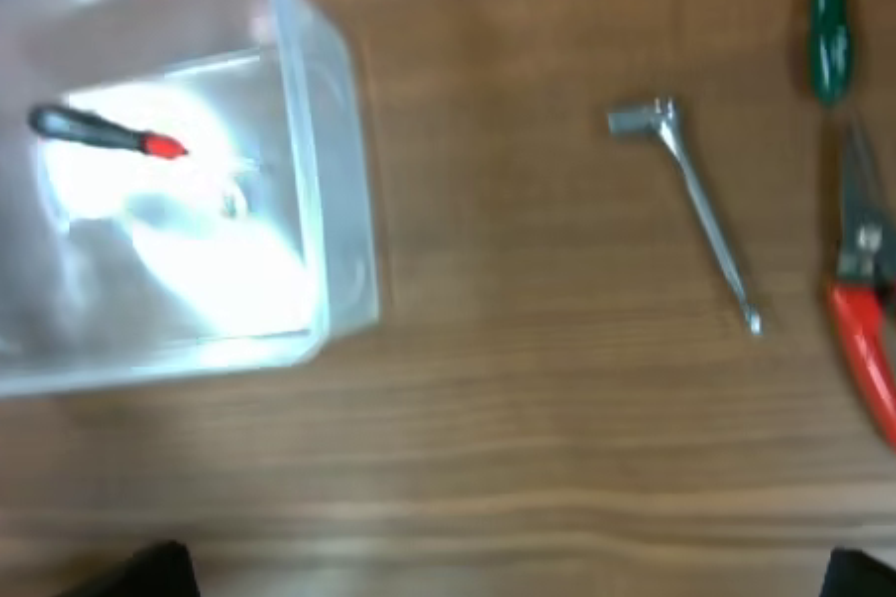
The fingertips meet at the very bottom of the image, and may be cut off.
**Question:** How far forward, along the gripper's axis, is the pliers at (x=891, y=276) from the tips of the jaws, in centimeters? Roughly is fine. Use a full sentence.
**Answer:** Along the gripper's pointing direction, the pliers at (x=891, y=276) lies ahead of the fingertips by 22 centimeters.

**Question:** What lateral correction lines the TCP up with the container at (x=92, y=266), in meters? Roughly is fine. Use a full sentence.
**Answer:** The TCP must translate sideways to align with the container at (x=92, y=266), by 0.26 meters left.

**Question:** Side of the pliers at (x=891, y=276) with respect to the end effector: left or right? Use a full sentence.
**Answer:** With the gripper as reference, the pliers at (x=891, y=276) sits to the right.

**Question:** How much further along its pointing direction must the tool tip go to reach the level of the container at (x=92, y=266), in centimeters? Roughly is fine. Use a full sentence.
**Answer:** Along the gripper's pointing direction, the container at (x=92, y=266) lies ahead of the fingertips by 30 centimeters.

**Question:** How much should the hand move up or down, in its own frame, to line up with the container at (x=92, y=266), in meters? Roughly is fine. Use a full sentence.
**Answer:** For the arm to point straight at the container at (x=92, y=266), its up/down shift in the tool frame is 0.05 meters down.

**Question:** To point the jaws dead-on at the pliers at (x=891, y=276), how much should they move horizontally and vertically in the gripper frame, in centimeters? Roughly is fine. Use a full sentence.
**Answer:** The sideways and vertical offset from the gripper's axis to the pliers at (x=891, y=276) is 18 centimeters right and 3 centimeters down.

